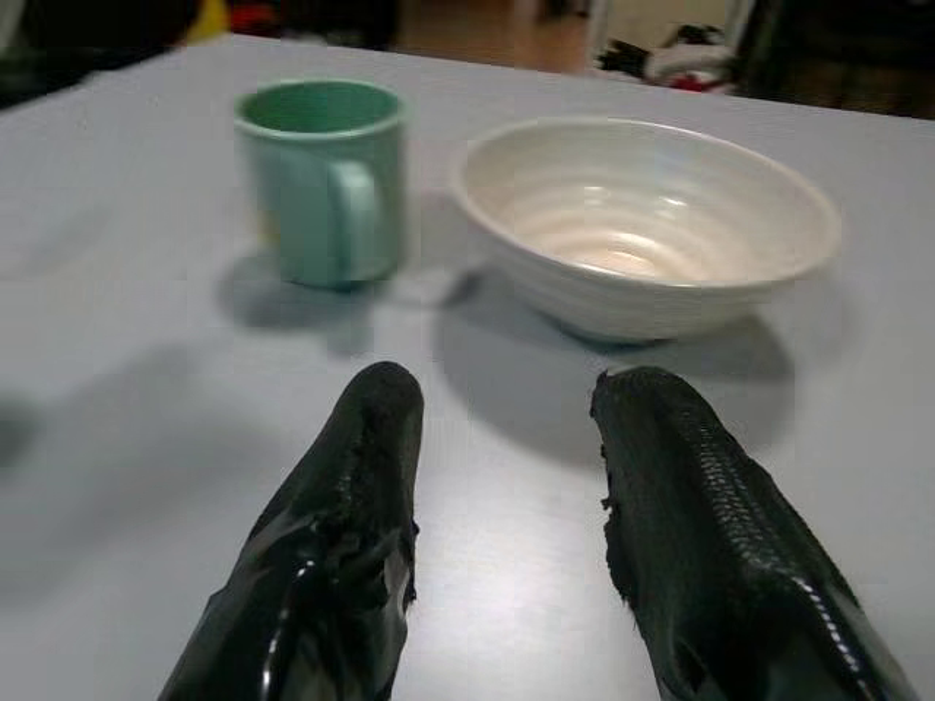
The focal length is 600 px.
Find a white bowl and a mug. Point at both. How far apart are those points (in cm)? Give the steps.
White bowl: at (645, 218), depth ≈ 31.5 cm
Mug: at (319, 177), depth ≈ 25.4 cm
Gap across the image ≈ 15.7 cm
Depth gap = 31.5 − 25.4 = 6.1 cm
Straight-line distance = √(gap across the image² + depth gap²) = √(15.7² + 6.1²) = 16.8 cm
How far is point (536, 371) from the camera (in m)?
0.261
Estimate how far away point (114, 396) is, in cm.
24.2
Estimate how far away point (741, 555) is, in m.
0.058
